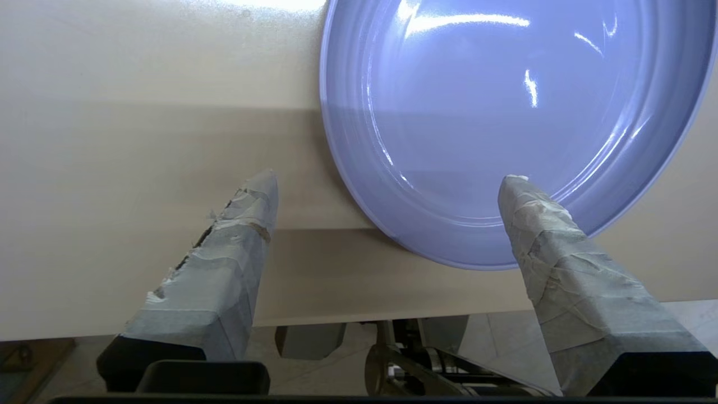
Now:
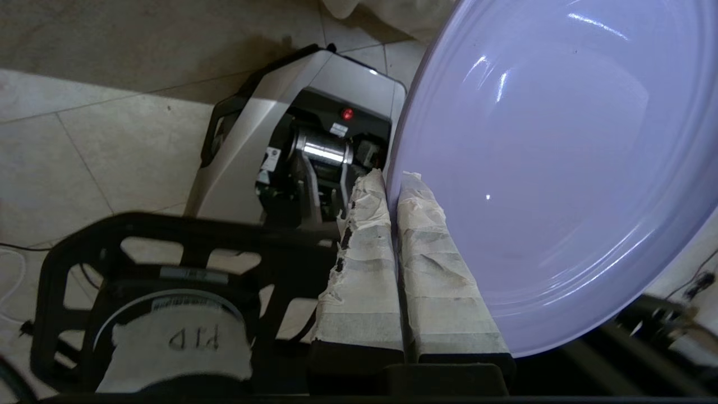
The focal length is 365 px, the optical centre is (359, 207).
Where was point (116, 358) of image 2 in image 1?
out of view
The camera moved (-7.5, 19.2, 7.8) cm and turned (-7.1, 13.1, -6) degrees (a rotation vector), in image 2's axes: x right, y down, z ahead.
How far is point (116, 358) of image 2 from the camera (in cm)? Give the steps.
In image 1: out of view, so can't triangulate
Depth by eye ≈ 20.5 cm
